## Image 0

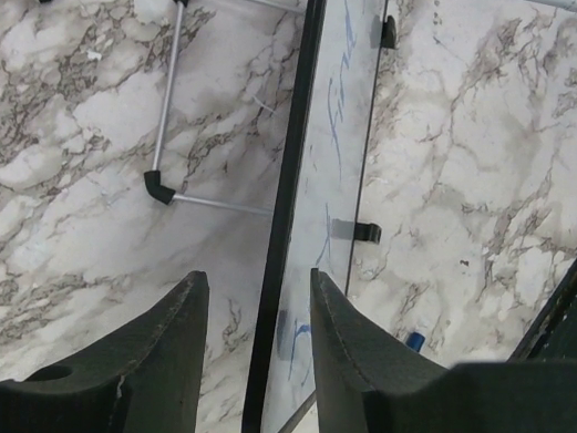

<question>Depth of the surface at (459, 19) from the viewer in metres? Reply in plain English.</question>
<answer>From the viewpoint of this photo, the surface at (459, 19) is 0.437 m away.</answer>
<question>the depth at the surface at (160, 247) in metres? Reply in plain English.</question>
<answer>The surface at (160, 247) sits 0.314 m from the camera.</answer>
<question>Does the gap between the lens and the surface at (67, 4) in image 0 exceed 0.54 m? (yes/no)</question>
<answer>no</answer>
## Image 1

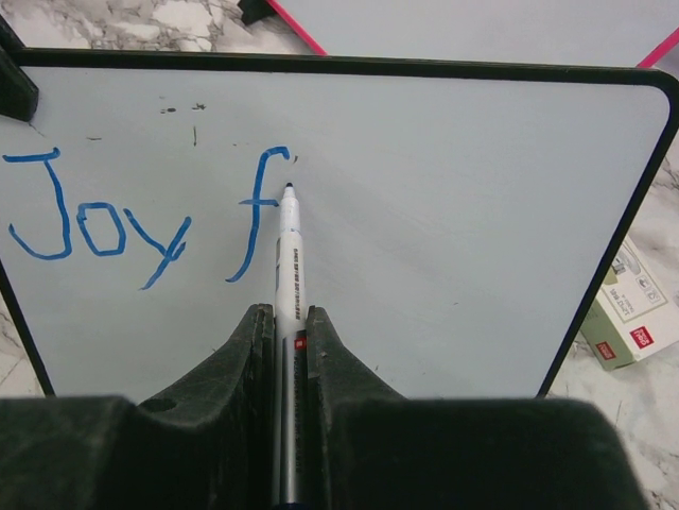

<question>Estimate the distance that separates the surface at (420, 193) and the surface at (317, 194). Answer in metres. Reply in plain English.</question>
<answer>Taking depth into account, the surface at (420, 193) and the surface at (317, 194) are 0.045 m apart.</answer>
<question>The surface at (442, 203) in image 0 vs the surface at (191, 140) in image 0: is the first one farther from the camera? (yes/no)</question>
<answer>yes</answer>
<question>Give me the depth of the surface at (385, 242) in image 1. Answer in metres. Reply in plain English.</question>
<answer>The surface at (385, 242) in image 1 is at a depth of 0.217 m.</answer>
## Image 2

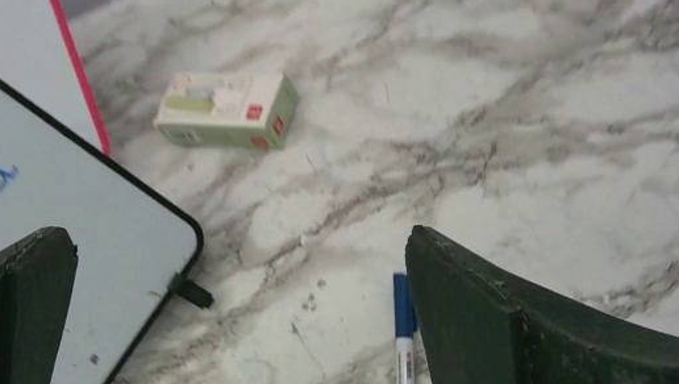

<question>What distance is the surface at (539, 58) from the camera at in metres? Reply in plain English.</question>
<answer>The camera is separated from the surface at (539, 58) by 0.435 m.</answer>
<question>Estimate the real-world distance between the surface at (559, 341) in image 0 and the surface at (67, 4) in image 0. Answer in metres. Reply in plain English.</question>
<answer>The 3D distance between the surface at (559, 341) in image 0 and the surface at (67, 4) in image 0 comes to 0.490 m.</answer>
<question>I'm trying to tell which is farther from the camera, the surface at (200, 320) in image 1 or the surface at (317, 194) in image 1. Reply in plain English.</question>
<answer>Given the surface at (200, 320) in image 1 and the surface at (317, 194) in image 1, the farther one from the lens is the surface at (200, 320) in image 1.</answer>
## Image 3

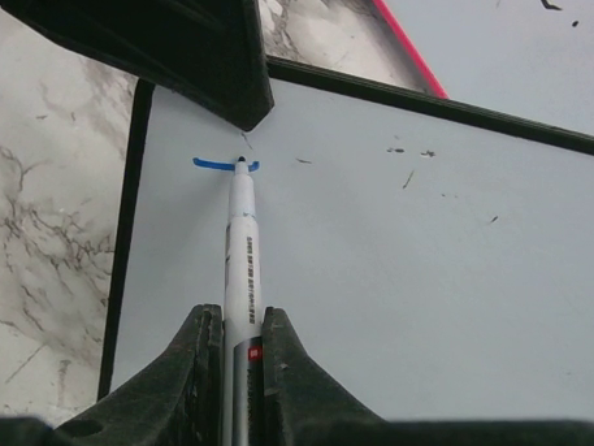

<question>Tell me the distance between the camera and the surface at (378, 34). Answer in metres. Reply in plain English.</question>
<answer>In camera coordinates, the surface at (378, 34) has a depth of 0.466 m.</answer>
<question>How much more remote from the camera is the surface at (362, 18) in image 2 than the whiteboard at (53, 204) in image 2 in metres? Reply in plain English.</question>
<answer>Seen from the camera, the surface at (362, 18) in image 2 lies further off than the whiteboard at (53, 204) in image 2 by about 0.156 m.</answer>
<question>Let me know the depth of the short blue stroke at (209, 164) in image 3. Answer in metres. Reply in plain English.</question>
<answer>The estimated depth of the short blue stroke at (209, 164) in image 3 from the camera is 0.203 m.</answer>
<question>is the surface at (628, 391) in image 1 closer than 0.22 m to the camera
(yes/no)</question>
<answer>no</answer>
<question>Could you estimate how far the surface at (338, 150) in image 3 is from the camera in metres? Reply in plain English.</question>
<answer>The camera is separated from the surface at (338, 150) in image 3 by 0.204 m.</answer>
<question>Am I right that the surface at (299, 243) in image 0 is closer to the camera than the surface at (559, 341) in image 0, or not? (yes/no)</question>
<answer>yes</answer>
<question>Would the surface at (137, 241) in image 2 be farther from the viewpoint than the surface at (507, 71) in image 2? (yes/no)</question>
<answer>no</answer>
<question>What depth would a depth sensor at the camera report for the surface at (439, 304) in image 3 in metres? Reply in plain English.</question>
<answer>Along the camera's viewing axis, the surface at (439, 304) in image 3 is 0.251 m out.</answer>
